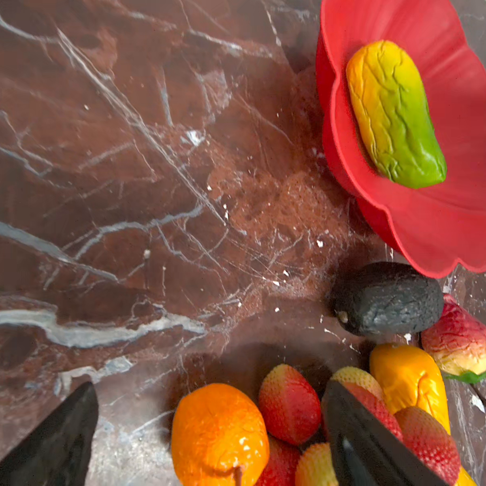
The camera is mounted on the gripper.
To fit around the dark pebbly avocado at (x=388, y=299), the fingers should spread 2 inches.
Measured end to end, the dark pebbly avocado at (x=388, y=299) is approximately 3 inches.
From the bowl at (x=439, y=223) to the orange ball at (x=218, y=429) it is 11 inches.
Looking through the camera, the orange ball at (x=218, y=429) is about 5 inches away.
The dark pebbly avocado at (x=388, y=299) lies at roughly 7 inches from the camera.
